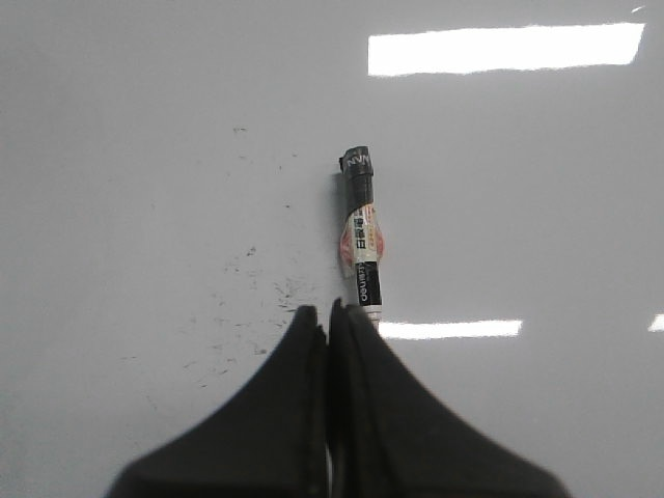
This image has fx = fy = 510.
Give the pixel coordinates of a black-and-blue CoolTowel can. I don't see any black-and-blue CoolTowel can in this image.
